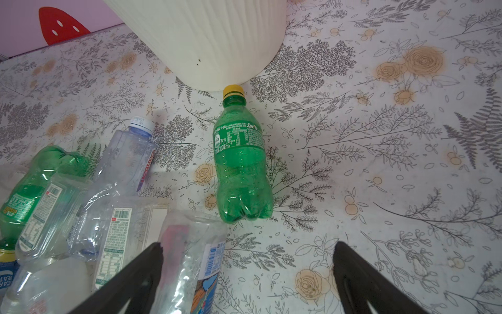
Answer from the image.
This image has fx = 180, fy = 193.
To bring the green Sprite bottle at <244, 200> over to the yellow cap at <232, 89>, does the robot need to move it down or up in the image? up
Compared with 10 cm, is the green Sprite bottle narrower? Yes or no? yes
Vertically in the image, from the yellow cap at <232, 89> to the cream-white ribbed plastic bin at <217, 40>: up or down? up
